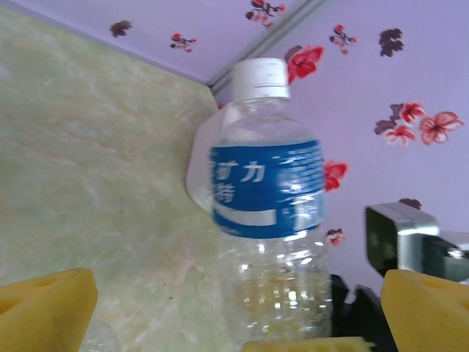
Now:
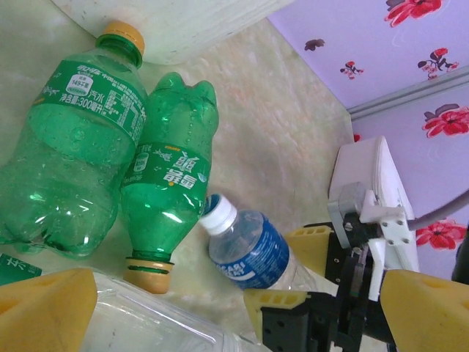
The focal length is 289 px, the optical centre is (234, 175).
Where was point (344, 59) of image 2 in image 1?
[167, 33]
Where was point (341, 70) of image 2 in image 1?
[172, 46]
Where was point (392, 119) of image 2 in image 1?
hidden
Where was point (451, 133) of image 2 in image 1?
[303, 75]
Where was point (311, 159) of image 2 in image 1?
[146, 159]
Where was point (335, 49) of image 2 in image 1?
[149, 26]
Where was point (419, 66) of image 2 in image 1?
[248, 18]
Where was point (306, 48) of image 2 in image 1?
[115, 35]
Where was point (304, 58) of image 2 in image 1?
[119, 46]
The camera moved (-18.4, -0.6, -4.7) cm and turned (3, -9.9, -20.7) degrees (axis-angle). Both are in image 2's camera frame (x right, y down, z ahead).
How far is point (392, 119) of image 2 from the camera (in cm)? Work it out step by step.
Same point in image 1: hidden, so can't triangulate
Depth ~ 79.0 cm
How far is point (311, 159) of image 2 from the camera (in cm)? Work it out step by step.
Same point in image 1: (146, 159)
Lens distortion: small
With the camera's turn undone = (146, 159) rotated by (-3, 9.9, 20.7) degrees = (206, 154)
Shift in x = 206 - 311 = -105 px
Pixels from centre = 206 - 234 = -28 px
Depth = (focal length * move right - pixels from centre * move ahead) / shift = (289 * (-18.4) - (-28) * (-4.7)) / (-105) = (-5317.6 - 131.6) / (-105) = -5449.2 / (-105) = 51.9 cm
